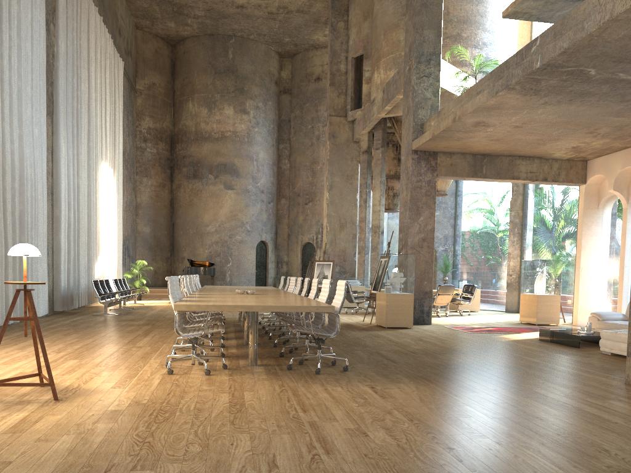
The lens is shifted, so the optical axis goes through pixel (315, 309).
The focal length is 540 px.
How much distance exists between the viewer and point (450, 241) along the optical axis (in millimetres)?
18935

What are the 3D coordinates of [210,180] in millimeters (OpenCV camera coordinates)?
(-4719, -5822, 24325)

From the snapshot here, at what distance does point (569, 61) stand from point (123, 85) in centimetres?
1839

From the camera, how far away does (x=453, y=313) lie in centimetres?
1646

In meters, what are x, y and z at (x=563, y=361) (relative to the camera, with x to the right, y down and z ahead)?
(3.28, 0.69, 7.16)

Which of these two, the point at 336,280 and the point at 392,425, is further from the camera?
the point at 336,280

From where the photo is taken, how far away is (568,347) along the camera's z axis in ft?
28.4

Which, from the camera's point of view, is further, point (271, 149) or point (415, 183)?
point (271, 149)

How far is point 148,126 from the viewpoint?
24170 mm

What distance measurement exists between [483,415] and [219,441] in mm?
2101

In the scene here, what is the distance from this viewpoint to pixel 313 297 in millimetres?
7799

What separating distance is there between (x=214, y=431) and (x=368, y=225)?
1702 cm

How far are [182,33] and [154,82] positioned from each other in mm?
2441

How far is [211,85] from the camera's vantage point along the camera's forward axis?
79.0 ft

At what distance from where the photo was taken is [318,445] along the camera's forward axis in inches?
135

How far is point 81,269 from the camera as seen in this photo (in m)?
14.5

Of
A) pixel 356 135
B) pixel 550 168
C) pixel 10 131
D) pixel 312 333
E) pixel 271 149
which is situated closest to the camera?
pixel 312 333

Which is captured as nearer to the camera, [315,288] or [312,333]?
[312,333]

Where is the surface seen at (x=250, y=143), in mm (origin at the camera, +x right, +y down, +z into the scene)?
(-2958, -7581, 24644)

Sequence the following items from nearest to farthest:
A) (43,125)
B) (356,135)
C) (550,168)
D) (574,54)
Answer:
(574,54)
(43,125)
(550,168)
(356,135)

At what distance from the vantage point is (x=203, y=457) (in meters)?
3.16

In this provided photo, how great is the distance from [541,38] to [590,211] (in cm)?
644

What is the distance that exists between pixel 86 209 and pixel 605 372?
43.9 ft
